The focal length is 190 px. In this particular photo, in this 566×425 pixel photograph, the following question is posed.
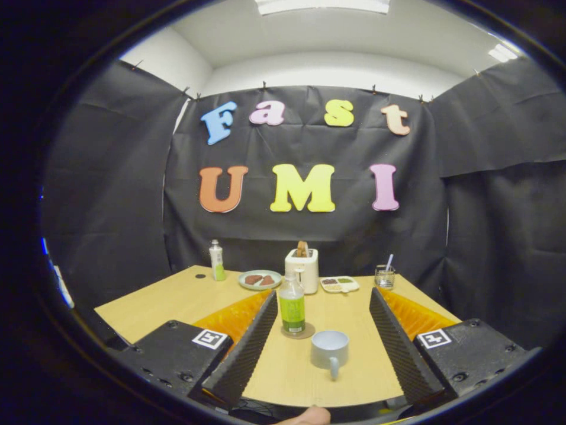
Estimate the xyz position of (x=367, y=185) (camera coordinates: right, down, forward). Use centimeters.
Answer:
(44.9, -17.1, 94.1)

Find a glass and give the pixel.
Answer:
[385, 276]

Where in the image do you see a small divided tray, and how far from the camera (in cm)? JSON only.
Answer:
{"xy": [340, 285], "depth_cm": 70.9}

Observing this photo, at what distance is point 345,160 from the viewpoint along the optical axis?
986 mm

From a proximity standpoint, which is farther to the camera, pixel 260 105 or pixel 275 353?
pixel 260 105

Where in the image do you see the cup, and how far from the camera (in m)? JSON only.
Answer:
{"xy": [328, 350], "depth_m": 0.253}

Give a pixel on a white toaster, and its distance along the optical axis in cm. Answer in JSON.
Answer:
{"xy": [304, 269], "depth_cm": 67.3}

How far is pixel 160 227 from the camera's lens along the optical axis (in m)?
0.996

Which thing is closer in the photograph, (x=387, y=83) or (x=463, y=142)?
(x=463, y=142)

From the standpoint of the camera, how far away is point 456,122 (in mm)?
621

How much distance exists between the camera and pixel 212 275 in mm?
869

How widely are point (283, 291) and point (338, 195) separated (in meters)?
0.701

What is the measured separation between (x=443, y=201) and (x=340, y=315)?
3.074ft

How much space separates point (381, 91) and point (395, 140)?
0.508 metres

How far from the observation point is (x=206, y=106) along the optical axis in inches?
43.67

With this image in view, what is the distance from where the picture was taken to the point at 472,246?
1.906ft

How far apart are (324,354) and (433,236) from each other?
98.2cm

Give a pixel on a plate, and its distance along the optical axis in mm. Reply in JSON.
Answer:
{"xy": [259, 279], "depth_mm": 820}

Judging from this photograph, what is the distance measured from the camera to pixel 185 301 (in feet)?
1.801

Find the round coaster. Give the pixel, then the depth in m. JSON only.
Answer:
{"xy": [304, 334], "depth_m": 0.408}

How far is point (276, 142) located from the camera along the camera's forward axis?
105.7 centimetres

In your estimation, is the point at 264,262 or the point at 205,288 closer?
the point at 205,288

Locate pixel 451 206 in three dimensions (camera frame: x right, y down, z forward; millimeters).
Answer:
(947, -47, 773)
